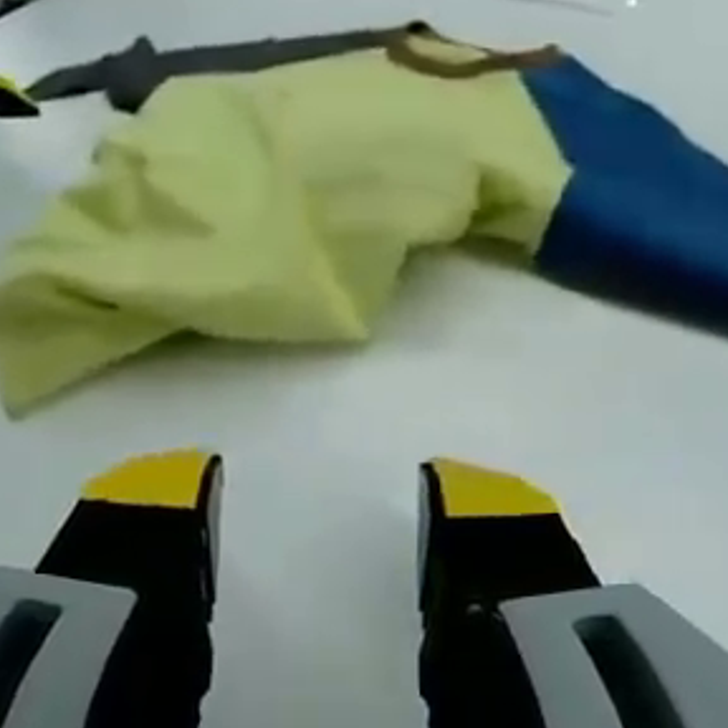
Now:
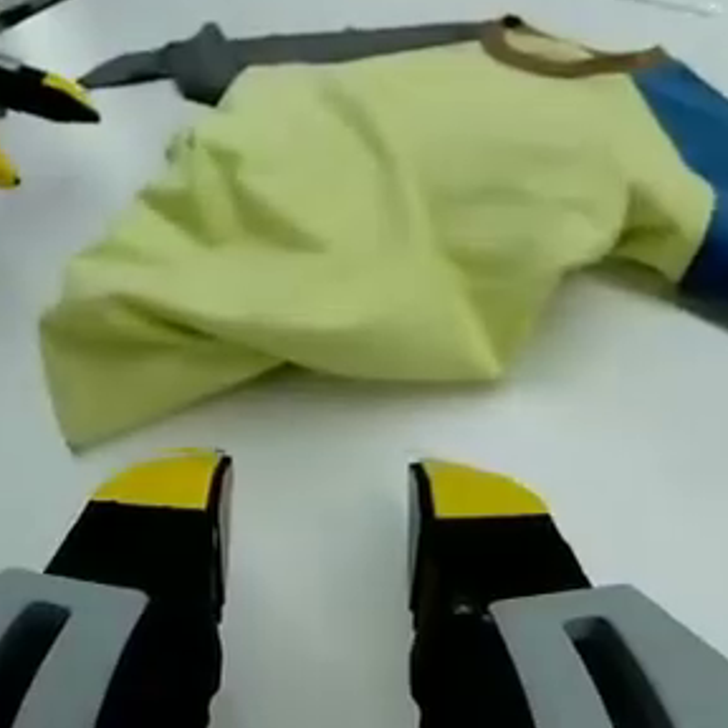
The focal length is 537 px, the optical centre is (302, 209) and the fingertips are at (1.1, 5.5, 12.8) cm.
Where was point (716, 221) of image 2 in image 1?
[568, 199]
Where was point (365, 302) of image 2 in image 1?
[246, 276]
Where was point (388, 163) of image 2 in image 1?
[274, 158]
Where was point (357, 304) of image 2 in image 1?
[240, 279]
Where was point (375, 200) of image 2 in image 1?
[259, 191]
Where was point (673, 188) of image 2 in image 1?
[525, 171]
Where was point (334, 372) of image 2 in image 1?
[223, 337]
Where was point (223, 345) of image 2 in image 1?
[131, 317]
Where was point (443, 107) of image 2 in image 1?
[330, 108]
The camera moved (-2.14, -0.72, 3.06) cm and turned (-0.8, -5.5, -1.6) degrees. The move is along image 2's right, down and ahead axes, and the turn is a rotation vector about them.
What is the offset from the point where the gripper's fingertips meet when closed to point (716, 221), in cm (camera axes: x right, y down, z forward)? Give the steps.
Same point in image 1: (568, 199)
Lens distortion: too large to triangulate
Depth ≈ 13.8 cm
Right of the camera ≈ 13.6 cm
Down from the camera ≈ 0.4 cm
Offset = (right, down, depth) - fingertips = (13.6, 0.4, 13.8) - (1.1, 5.5, 12.8) = (12.5, -5.1, 1.0) cm
Between the fingers? no
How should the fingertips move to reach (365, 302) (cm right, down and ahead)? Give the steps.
Same point in image 1: (246, 276)
Lens distortion: small
Without the rotation = (246, 276) rotated by (0.8, 5.5, 1.6) degrees = (296, 267)
Disparity in x = 296 - 365 = -69 px
Pixels from centre = 296 - 302 = -6 px
Depth = (focal length · move right - pixels from centre · move ahead) / disparity = (537 · (-2.14) - (-6) · 3.06) / (-69) = (-1149.18 - (-18.36)) / (-69) = -1130.82 / (-69) = 16.4 cm
Right of the camera = (x - centre x) · depth / focal length = (365 - 302) · 16.4 / 537 = 1.9 cm
Down from the camera = (y - centre y) · depth / focal length = (302 - 209) · 16.4 / 537 = 2.8 cm
Offset = (right, down, depth) - fingertips = (1.9, 2.8, 16.4) - (1.1, 5.5, 12.8) = (0.8, -2.7, 3.6) cm
Between the fingers? no
